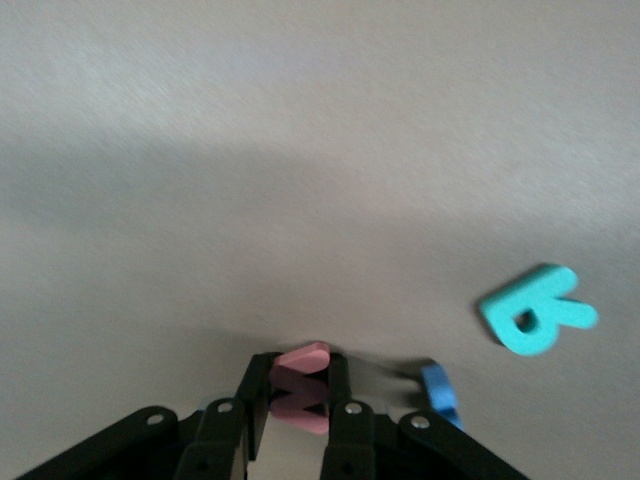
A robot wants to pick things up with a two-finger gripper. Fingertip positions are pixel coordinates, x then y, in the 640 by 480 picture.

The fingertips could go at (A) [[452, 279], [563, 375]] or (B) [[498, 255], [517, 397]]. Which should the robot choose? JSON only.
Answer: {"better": "A", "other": "slips"}

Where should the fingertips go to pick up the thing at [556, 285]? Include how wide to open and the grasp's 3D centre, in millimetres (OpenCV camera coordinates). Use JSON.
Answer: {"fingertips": [[502, 257], [565, 360]], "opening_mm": 49, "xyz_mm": [81, 25, 147]}

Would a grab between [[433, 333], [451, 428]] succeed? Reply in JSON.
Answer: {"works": true}

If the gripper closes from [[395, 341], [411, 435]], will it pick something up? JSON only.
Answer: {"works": false, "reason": "slips"}

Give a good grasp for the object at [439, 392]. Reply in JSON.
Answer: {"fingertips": [[398, 395], [474, 371]]}

